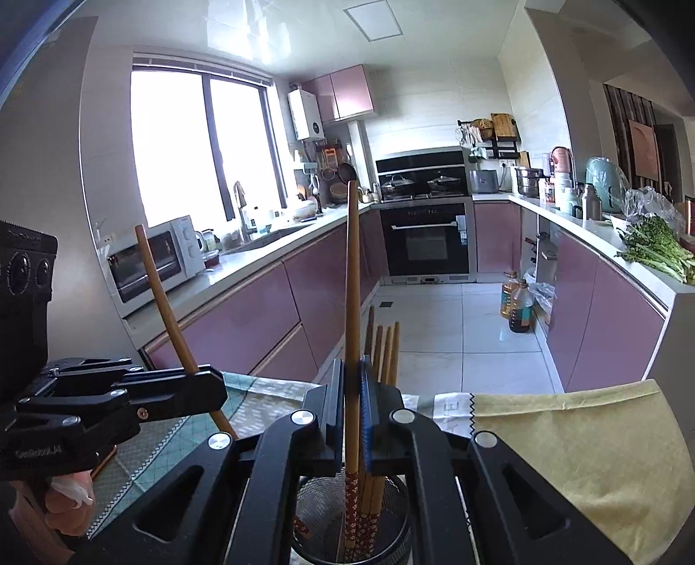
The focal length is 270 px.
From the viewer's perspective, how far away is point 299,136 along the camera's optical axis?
2.07 metres

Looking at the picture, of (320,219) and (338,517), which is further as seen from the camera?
(320,219)

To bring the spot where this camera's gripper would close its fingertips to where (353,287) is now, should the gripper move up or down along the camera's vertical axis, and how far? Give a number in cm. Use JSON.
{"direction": "up", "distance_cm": 4.4}

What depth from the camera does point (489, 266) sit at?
2094 mm

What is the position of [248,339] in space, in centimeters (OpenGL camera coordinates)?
(-36.9, -14.0, -92.4)

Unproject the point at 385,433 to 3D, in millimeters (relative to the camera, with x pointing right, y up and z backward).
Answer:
(11, -41, -74)

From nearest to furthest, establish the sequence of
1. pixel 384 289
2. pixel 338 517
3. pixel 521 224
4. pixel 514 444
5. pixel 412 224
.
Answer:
1. pixel 338 517
2. pixel 514 444
3. pixel 521 224
4. pixel 412 224
5. pixel 384 289

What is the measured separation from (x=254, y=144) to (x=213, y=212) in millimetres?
801

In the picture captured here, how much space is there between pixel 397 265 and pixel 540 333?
140.7 cm

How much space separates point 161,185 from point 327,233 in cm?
104.3

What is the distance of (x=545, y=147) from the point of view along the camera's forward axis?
4.339 feet

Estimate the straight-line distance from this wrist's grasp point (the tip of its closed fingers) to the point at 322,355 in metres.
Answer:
1.35

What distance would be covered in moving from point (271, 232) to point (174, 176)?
74.8cm

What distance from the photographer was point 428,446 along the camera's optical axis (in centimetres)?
6.3

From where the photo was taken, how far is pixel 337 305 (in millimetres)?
1657

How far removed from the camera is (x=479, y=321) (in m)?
1.69

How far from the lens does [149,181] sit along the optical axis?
3.352 ft

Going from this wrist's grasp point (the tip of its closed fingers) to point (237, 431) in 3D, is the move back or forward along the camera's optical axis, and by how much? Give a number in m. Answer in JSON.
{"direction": "forward", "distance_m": 0.194}

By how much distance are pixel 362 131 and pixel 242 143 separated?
1281 mm

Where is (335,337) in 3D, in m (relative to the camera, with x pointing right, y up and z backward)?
(-0.082, -0.220, -1.623)

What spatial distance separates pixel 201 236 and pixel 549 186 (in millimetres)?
2100

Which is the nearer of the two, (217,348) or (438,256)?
(217,348)

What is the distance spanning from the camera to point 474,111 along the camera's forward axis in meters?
1.91

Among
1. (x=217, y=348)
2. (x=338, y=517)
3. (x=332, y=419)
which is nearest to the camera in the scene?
(x=332, y=419)

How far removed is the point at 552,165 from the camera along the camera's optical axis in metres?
1.15

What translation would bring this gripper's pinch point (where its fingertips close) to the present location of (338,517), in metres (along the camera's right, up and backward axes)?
(-0.012, -0.174, -0.068)
